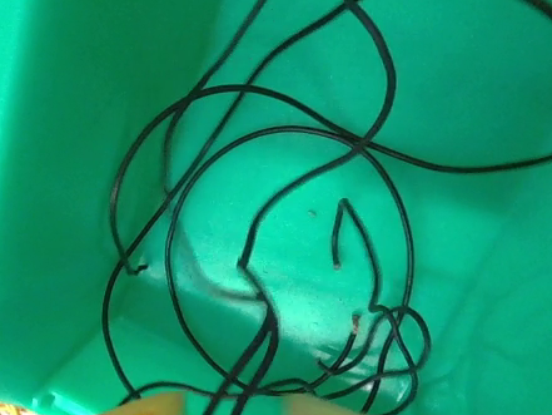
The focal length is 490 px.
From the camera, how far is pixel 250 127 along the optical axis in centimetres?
15.1

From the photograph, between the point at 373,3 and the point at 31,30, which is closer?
the point at 31,30

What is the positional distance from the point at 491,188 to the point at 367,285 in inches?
1.70

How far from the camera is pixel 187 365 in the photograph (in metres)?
0.163

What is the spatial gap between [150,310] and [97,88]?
8.9cm

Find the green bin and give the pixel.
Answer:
(71, 90)

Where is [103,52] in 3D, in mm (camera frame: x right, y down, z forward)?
(-36, -32, 102)

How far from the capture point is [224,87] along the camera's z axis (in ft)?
0.489

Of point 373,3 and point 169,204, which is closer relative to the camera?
point 373,3

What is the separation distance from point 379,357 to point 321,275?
0.031 metres

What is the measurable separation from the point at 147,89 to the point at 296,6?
49 mm

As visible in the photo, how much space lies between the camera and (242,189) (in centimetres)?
15.5

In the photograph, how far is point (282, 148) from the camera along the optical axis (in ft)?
0.491

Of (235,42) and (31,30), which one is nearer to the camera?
(31,30)

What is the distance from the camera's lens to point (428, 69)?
13.5 cm

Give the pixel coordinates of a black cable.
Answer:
(264, 208)

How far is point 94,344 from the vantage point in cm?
15.2

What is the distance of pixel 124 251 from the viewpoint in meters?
0.152

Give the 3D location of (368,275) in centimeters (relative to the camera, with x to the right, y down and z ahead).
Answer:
(2.8, 2.0, 15.0)
